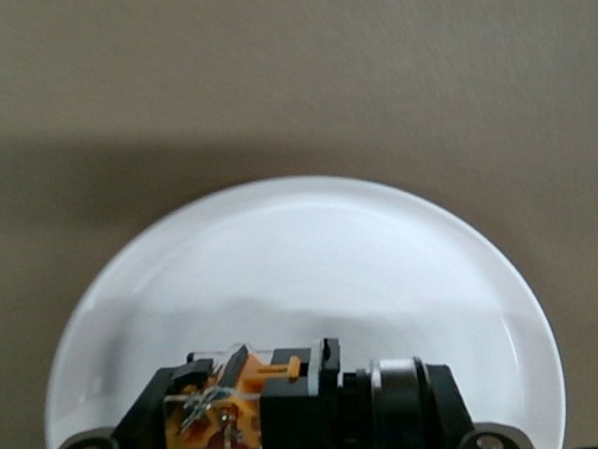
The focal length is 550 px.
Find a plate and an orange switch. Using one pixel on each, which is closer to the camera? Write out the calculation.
Plate: pixel (308, 257), depth: about 19.7 cm
Orange switch: pixel (294, 425), depth: about 12.5 cm
Comparison: 12.5 < 19.7
Closer: orange switch
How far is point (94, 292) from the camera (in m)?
0.18
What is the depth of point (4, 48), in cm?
18.5
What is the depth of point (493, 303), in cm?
20.1
